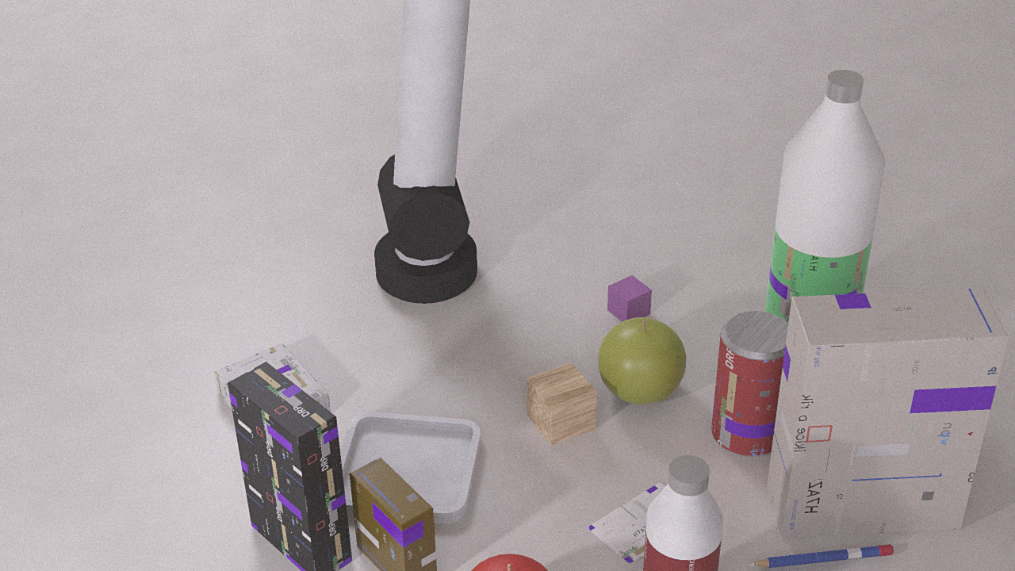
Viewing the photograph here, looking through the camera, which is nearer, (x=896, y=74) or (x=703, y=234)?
(x=703, y=234)

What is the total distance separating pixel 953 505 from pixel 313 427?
541mm

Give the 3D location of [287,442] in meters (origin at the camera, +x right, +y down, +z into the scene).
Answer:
(-0.169, 0.121, 1.134)

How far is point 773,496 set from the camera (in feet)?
4.187

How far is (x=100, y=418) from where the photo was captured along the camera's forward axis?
138.3 centimetres

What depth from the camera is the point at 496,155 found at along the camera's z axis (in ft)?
5.713

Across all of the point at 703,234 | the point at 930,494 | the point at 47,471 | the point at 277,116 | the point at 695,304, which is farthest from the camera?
the point at 277,116

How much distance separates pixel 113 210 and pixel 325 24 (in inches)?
19.14

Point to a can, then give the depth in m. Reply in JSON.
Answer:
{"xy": [748, 382], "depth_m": 1.275}

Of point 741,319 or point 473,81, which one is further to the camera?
point 473,81

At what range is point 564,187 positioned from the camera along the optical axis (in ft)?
5.526

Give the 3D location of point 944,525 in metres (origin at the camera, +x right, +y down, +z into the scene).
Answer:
(0.371, 0.204, 1.254)

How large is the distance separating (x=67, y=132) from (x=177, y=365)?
487 mm

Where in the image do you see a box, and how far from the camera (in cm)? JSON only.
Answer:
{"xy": [882, 411], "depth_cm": 116.9}

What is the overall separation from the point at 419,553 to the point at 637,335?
1.001 feet

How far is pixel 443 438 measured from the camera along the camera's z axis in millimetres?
1351

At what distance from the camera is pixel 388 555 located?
3.935ft

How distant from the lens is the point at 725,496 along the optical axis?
50.88 inches

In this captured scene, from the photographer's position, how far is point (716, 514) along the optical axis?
1.104 metres
